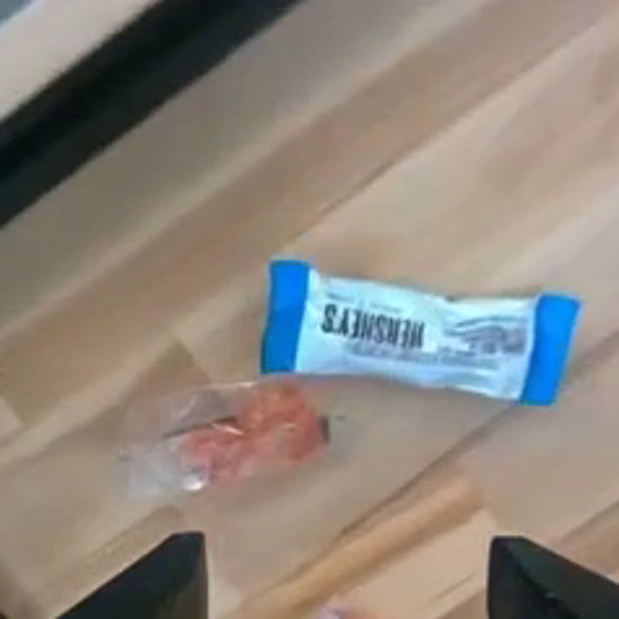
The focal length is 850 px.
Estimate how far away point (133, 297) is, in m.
0.254
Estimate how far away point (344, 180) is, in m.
0.249
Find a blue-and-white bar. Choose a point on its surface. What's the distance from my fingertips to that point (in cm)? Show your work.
Where the fingertips would meet: pixel (353, 571), depth ≈ 11.0 cm
Blue-and-white bar: pixel (422, 336), depth ≈ 24.6 cm
Forward = object depth − fingertip depth = 24.6 − 11.0 = 13.6 cm
Right of the fingertips ≈ 3.3 cm
Down from the fingertips ≈ -4.4 cm
Total distance = √(forward² + right² + down²) = √(13.6² + 3.3² + (-4.4)²) = 14.7 cm
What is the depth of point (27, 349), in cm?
25.6
